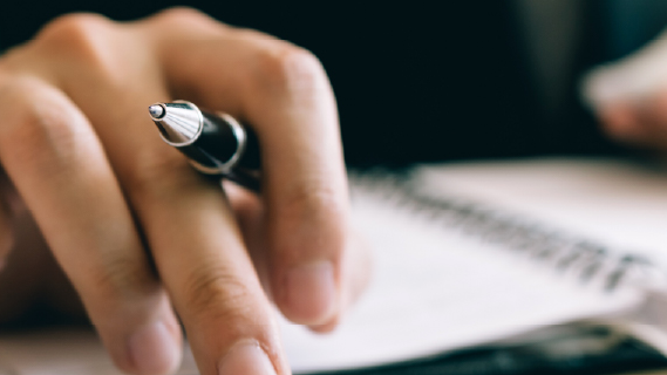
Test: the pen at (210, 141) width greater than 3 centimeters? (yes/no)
no
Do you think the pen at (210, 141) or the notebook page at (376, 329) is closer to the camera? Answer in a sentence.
The pen is closest.
